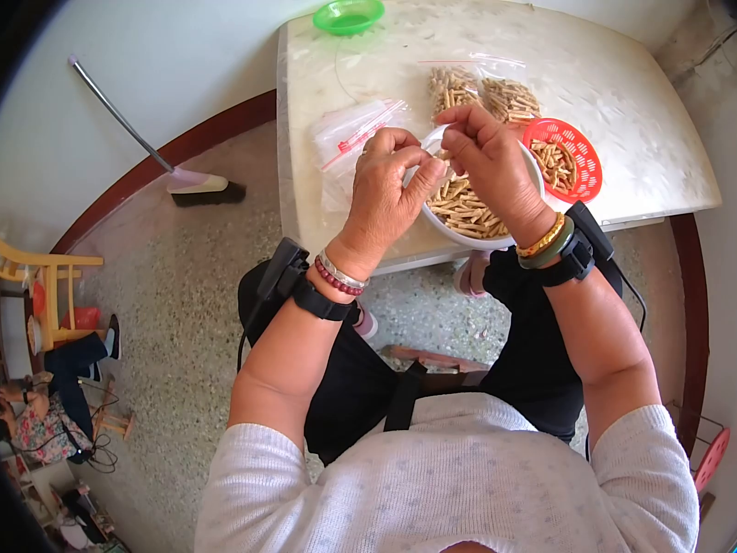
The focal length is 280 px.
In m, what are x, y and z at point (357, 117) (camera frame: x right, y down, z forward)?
(-0.024, -0.272, 0.430)

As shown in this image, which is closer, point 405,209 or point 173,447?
point 405,209

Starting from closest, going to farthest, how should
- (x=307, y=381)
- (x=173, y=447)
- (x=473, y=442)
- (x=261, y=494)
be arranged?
(x=261, y=494)
(x=473, y=442)
(x=307, y=381)
(x=173, y=447)

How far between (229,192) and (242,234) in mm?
169

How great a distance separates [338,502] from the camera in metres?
0.169

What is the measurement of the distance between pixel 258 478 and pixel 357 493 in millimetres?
84

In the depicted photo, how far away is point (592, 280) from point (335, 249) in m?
0.257

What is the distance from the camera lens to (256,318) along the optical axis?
12.13 inches

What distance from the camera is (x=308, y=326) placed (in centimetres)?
28.2

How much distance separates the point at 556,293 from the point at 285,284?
28.3cm

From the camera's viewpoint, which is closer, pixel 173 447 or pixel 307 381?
pixel 307 381

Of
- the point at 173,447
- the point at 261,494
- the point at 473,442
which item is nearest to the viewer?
the point at 261,494

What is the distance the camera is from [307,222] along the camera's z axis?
0.443 metres

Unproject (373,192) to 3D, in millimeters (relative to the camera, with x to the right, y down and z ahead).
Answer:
(4, -74, 245)

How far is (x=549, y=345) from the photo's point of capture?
313mm

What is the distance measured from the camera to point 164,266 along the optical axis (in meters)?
0.956

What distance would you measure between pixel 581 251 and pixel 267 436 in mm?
345

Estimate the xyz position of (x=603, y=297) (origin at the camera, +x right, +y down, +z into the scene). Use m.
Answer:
(0.222, 0.018, 0.200)

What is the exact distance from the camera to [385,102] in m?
0.432

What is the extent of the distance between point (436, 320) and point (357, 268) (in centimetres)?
61.6

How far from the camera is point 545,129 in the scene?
38.3cm

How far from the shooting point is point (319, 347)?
30.3cm
